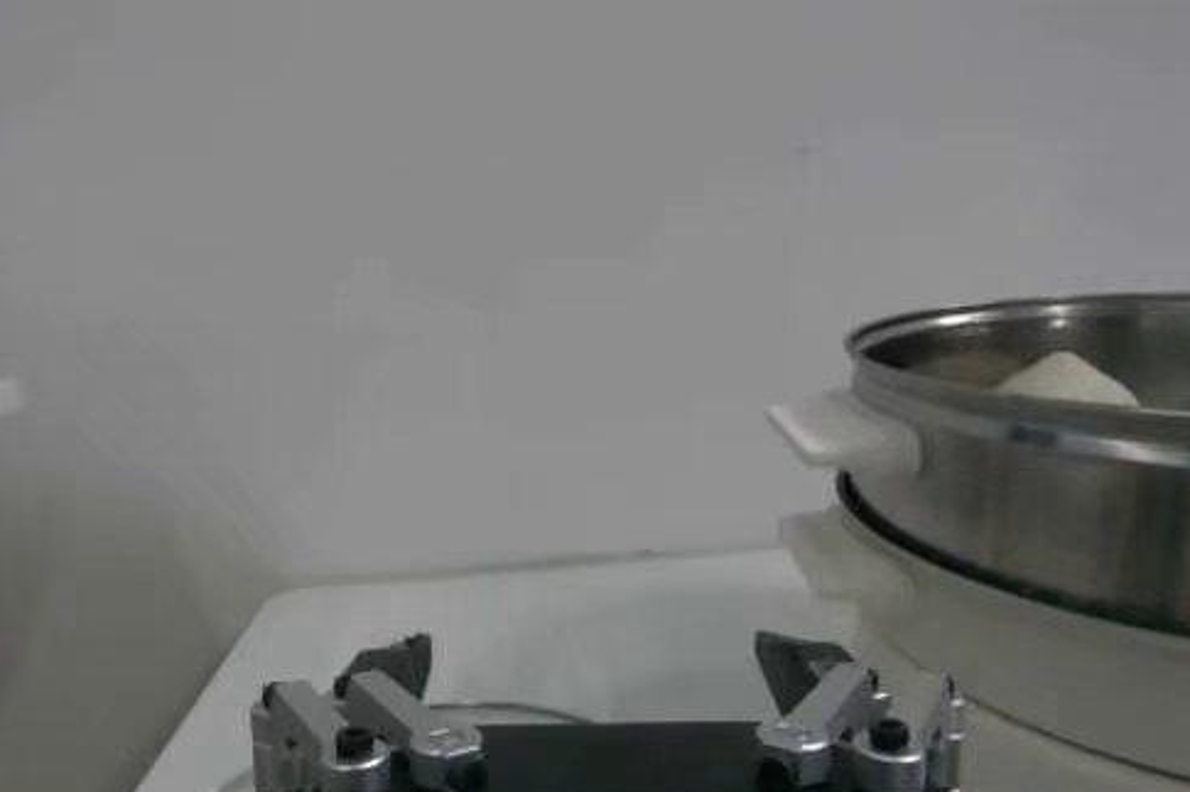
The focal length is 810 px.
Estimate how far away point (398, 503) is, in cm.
68.6
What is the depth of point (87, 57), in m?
0.571
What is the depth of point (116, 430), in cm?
65.8
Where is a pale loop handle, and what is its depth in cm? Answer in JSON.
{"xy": [845, 437], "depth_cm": 32.6}
